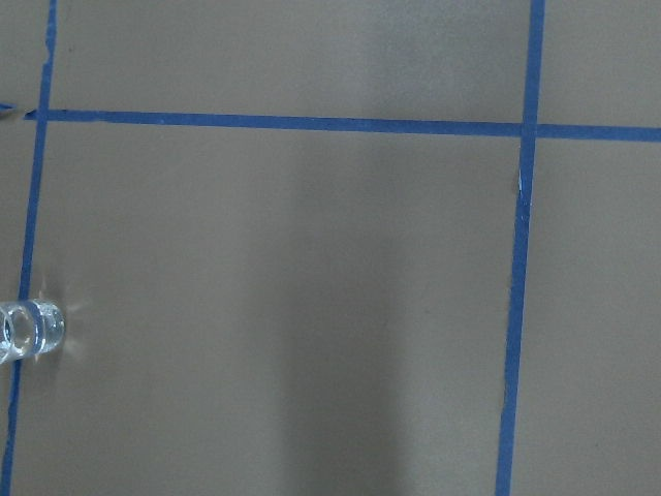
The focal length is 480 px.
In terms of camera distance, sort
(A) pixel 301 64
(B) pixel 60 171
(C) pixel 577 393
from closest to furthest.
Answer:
(C) pixel 577 393 → (A) pixel 301 64 → (B) pixel 60 171

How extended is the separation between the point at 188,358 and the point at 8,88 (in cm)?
28.9

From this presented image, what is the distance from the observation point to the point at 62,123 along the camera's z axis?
16.22 inches

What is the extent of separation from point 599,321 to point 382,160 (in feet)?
0.638

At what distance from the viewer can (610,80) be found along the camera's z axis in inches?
13.51

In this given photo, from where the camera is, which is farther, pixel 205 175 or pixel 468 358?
pixel 205 175

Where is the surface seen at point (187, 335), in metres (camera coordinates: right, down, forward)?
(-0.117, 0.072, 0.387)

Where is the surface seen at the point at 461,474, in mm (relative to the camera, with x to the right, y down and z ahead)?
(95, 167, 349)

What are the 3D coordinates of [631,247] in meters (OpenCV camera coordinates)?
(0.212, 0.001, 0.337)

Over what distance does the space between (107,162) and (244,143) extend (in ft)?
0.396

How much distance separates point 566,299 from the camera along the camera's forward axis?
0.342 meters

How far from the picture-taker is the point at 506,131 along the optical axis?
0.353 metres

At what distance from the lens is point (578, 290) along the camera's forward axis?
34.1 cm

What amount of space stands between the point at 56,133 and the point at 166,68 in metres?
0.114

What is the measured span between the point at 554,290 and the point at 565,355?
4.7 centimetres

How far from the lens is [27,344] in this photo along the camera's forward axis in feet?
1.212

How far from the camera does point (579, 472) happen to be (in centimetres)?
33.6

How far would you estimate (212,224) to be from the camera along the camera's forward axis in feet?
1.269

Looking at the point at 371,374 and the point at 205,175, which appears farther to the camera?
the point at 205,175

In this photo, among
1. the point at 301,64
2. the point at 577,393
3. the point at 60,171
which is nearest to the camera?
the point at 577,393

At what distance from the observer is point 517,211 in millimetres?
350

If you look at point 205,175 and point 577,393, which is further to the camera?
point 205,175

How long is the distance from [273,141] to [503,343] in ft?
0.767
